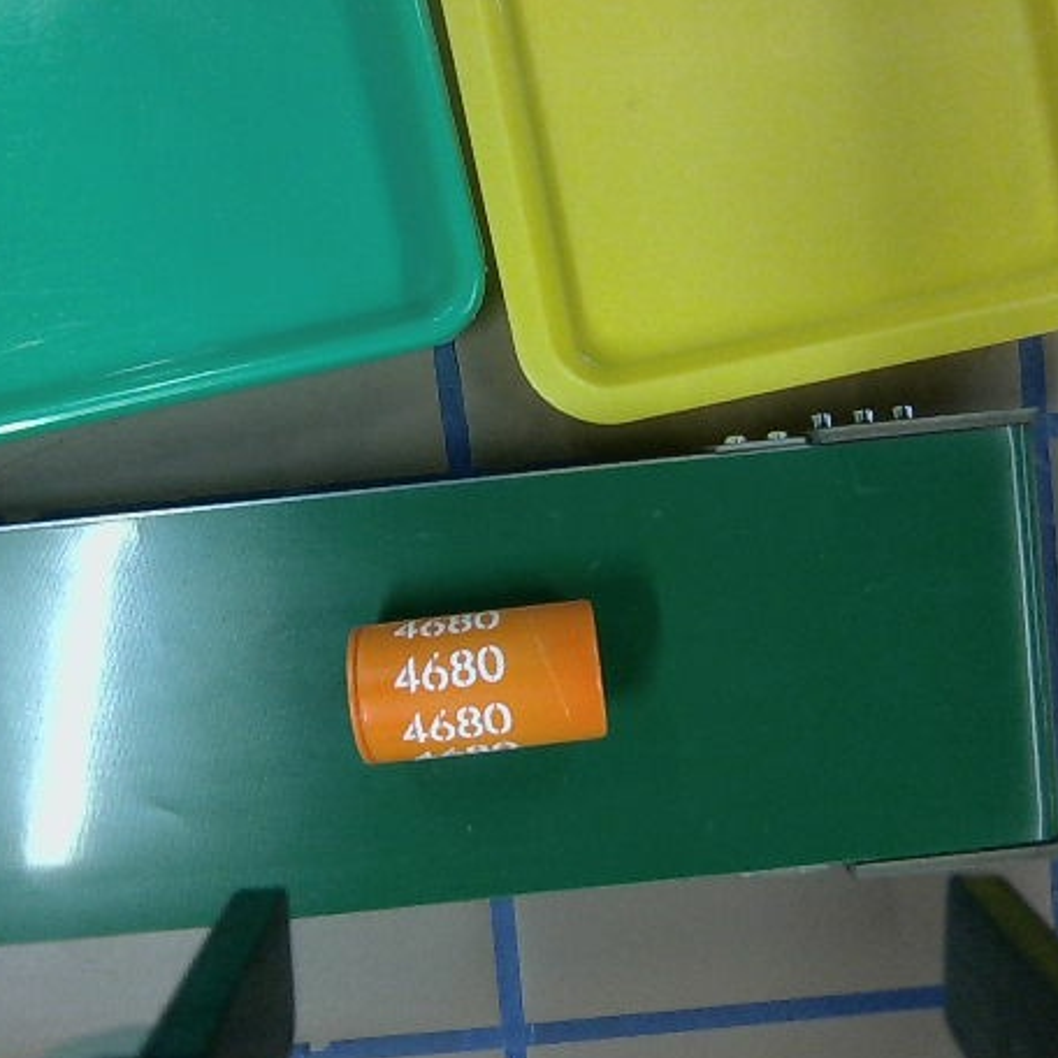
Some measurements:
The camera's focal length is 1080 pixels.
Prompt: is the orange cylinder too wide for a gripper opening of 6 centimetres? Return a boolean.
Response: False

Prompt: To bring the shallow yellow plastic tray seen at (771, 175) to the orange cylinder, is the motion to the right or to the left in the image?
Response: Left

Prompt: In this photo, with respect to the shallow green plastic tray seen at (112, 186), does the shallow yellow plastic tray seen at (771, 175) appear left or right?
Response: Right

